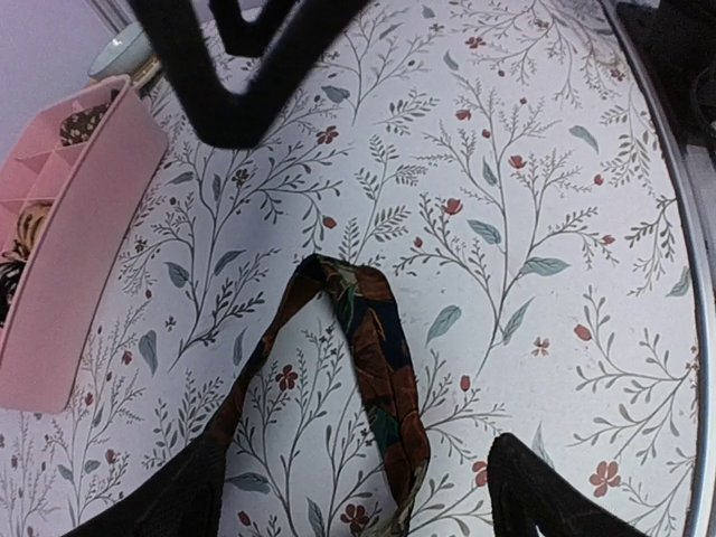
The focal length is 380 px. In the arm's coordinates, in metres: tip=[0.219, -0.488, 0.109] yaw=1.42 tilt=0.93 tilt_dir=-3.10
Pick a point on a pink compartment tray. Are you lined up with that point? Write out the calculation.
Pink compartment tray: at (95, 179)
Spot straight below the gripper: (399, 447)
Error right in the image ≈ -0.224 m
Error up in the image ≈ 0.177 m
Image right, in the arm's axes = (cos(yaw), sin(yaw)) = (cos(1.42), sin(1.42)) = (0.150, 0.989)
Image up, in the arm's axes = (-sin(yaw), cos(yaw)) = (-0.989, 0.150)
Move = error right × image right + error up × image up = -0.224 × (0.150, 0.989) + 0.177 × (-0.989, 0.150) = (-0.209, -0.195) m
New position = tip + move = (0.219, -0.488) + (-0.209, -0.195) = (0.010, -0.683) m
Length of the move = √((-0.209)² + (-0.195)²) = 0.286 m
Lined up (within 0.02 m)? 0.286 ≥ 0.02, so no
